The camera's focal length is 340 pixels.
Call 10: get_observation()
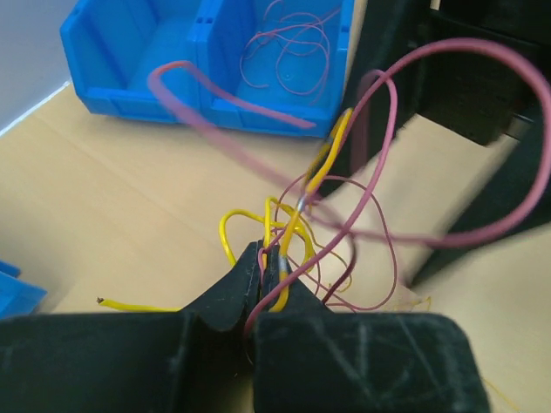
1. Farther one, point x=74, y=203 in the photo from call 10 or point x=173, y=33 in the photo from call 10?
Point x=173, y=33 in the photo from call 10
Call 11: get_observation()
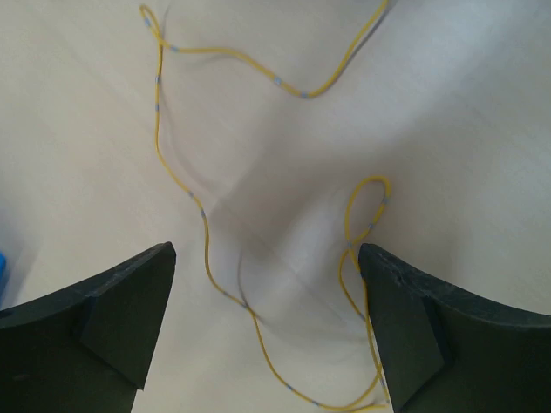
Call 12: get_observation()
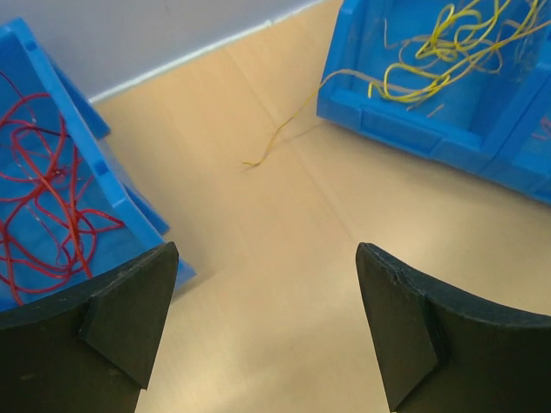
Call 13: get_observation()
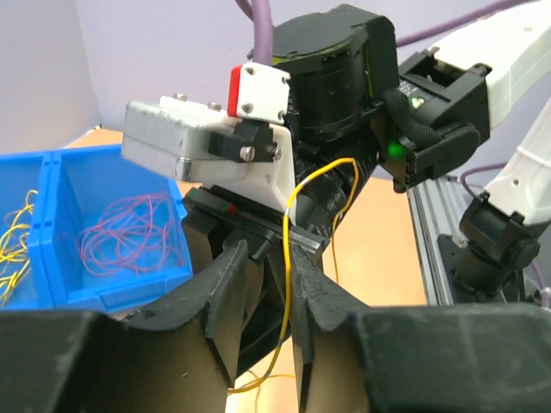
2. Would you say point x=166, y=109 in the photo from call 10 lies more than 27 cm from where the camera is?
Yes
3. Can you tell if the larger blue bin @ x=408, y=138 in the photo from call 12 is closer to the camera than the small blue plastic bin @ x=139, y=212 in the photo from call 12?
No
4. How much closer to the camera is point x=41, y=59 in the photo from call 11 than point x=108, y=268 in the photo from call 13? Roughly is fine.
27 cm
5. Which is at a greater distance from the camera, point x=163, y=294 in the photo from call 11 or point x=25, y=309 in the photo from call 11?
Point x=163, y=294 in the photo from call 11
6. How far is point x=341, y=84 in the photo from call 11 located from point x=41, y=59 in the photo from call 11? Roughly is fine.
16 cm
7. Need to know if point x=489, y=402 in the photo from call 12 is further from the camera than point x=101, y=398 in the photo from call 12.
No
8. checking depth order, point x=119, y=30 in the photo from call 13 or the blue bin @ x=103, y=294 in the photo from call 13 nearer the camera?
The blue bin @ x=103, y=294 in the photo from call 13
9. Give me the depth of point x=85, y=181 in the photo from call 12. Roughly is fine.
33 cm
